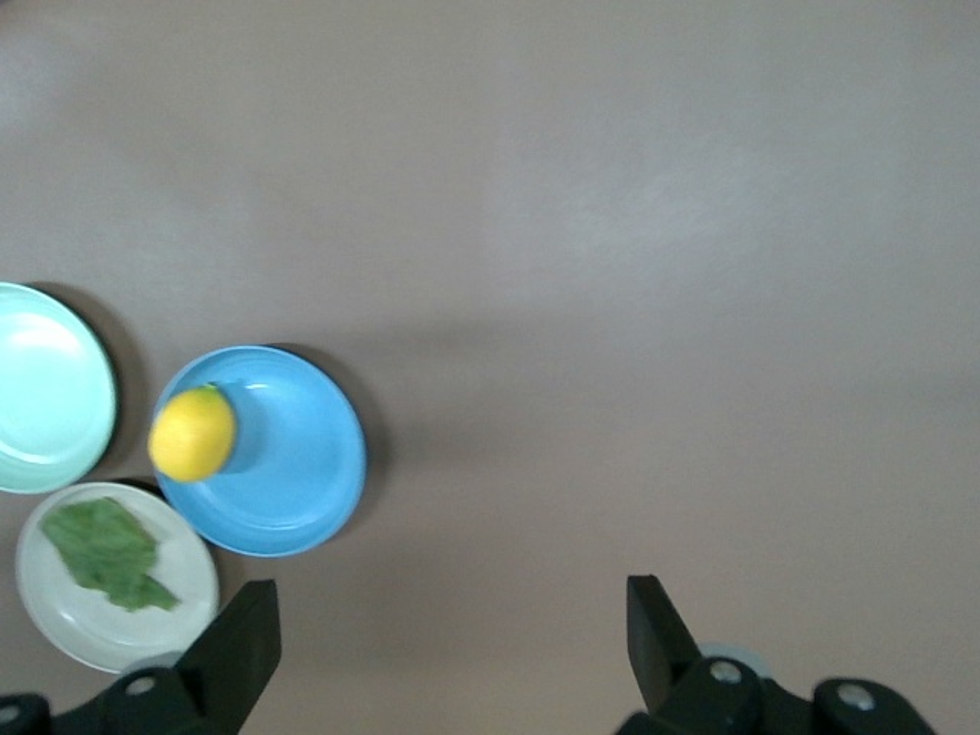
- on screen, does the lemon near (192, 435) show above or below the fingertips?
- above
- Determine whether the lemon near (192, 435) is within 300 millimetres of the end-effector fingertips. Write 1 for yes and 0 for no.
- 0
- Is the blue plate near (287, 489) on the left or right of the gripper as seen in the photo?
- left
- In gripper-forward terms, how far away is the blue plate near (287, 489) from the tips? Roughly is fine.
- approximately 15 inches
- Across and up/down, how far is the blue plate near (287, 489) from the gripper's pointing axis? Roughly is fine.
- 7 inches left, then 4 inches down
